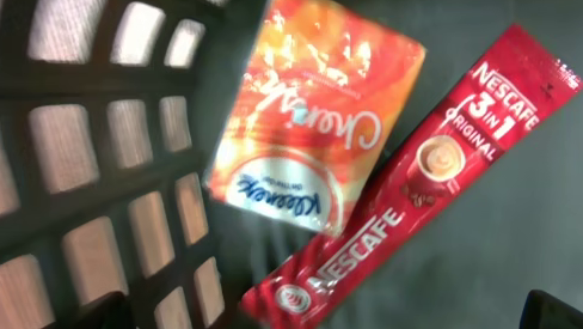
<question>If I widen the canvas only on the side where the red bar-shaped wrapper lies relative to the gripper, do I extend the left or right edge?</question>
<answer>right</answer>
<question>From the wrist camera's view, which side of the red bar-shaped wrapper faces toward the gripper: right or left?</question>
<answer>left</answer>
